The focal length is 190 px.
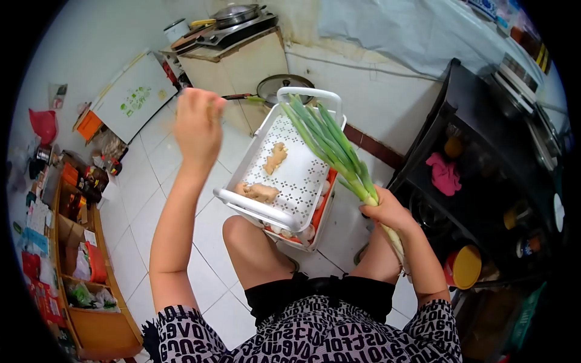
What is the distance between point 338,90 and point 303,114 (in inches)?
27.51

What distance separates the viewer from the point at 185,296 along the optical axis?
0.770 feet

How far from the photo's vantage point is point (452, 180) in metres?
0.443

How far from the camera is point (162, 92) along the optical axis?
5.171ft

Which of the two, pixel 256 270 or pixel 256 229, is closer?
pixel 256 270

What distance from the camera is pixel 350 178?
37.0 cm

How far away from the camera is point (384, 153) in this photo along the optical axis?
3.462ft

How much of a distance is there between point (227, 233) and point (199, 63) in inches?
35.65

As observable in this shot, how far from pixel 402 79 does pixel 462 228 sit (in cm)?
63.5

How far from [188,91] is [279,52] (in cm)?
92.8

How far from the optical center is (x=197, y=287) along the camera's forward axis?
87.6 cm

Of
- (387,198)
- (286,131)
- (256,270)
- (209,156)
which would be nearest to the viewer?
(209,156)

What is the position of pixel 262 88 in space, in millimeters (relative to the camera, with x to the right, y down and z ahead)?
(-159, -493, 925)

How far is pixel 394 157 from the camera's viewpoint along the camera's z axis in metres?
1.014

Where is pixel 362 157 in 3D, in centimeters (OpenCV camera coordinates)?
(44.8, -14.0, 110.7)

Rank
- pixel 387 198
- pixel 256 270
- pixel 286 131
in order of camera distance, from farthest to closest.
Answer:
1. pixel 286 131
2. pixel 256 270
3. pixel 387 198

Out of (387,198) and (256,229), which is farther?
(256,229)

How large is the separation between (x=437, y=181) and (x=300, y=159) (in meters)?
0.433

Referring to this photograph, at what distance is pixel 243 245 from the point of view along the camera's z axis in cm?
51.3

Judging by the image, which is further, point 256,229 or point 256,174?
point 256,229

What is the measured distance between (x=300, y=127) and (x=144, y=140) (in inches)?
81.70

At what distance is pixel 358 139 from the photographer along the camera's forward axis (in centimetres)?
111.2

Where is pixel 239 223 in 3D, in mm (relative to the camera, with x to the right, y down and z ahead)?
(-164, 140, 563)
